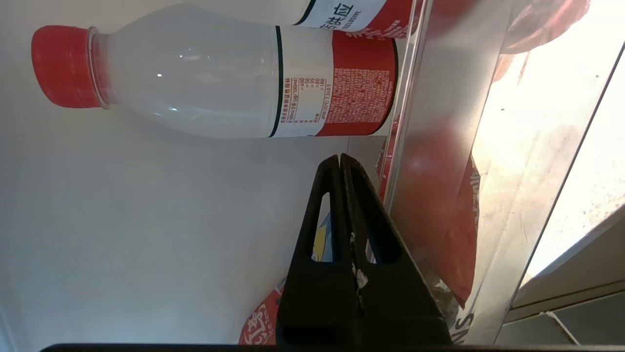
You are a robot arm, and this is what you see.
**The spot at pixel (585, 327) is how far from the camera? Round it.**
56 cm

**What is the Euclidean distance between the spot at pixel (585, 327) and the spot at pixel (569, 313)? Round it.**
3 cm

**Give me the depth of the spot at pixel (569, 313). Round it.**
58 cm

